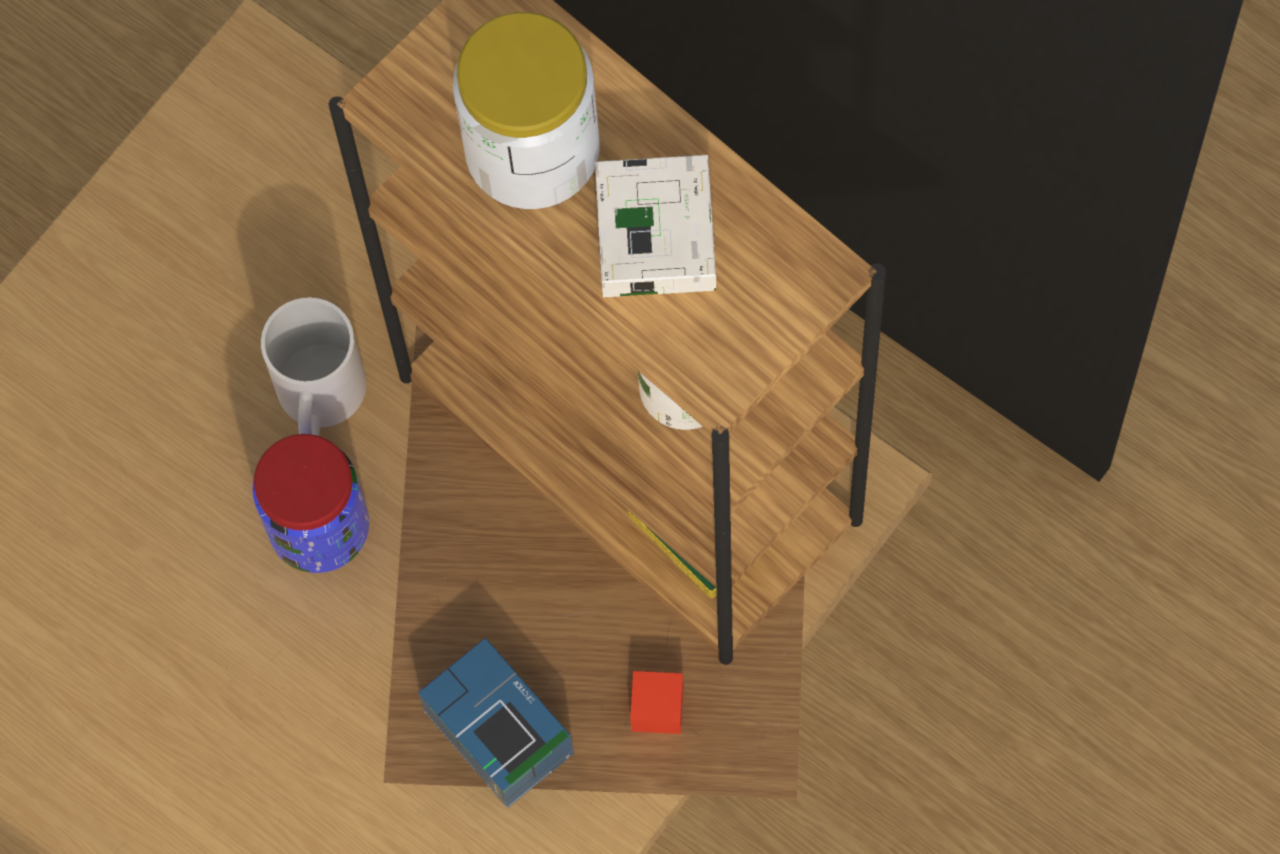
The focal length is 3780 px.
(1) whether the box near 655,226 is farther from the viewer than the block near 657,702
Return a boolean.
Solution: false
(2) checking depth order, the spot at pixel 563,483 or the jar near 527,110 nearer the camera? Reply in plain English.
Solution: The jar near 527,110.
(3) If I'm looking through this camera, how far away is the spot at pixel 53,736, in m? Reply in plain English.
Solution: I'd say 2.94 metres.
(4) How far away does the spot at pixel 434,296 sit from the point where this was shot, in m? Reply in plain English.
Solution: I'd estimate 2.85 metres.
(5) what depth is the spot at pixel 361,258 at
(in m) Reply in plain English.
Solution: 3.06 metres from the camera.
